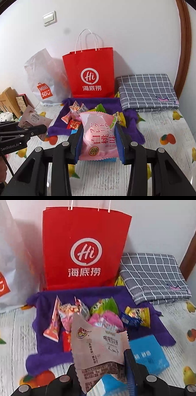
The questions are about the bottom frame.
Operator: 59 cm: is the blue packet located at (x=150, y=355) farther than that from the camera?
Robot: no
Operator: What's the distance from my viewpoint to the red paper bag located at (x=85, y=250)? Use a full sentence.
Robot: The distance between the lens and the red paper bag located at (x=85, y=250) is 35.1 cm.
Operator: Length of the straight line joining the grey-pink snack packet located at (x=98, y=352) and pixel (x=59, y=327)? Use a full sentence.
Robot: The direct distance between the grey-pink snack packet located at (x=98, y=352) and pixel (x=59, y=327) works out to 26.9 cm.
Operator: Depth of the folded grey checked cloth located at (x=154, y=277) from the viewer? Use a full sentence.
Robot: The scene depth at the folded grey checked cloth located at (x=154, y=277) is 51.1 cm.
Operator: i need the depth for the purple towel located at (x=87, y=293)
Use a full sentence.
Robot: Measured from the camera, the purple towel located at (x=87, y=293) is 43.0 cm away.
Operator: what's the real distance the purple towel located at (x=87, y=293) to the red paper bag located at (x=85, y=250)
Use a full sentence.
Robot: As the crow flies, the purple towel located at (x=87, y=293) to the red paper bag located at (x=85, y=250) is 13.8 cm.
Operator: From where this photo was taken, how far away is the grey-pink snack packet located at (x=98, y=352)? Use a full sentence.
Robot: In this image, the depth of the grey-pink snack packet located at (x=98, y=352) is roughly 8.6 cm.
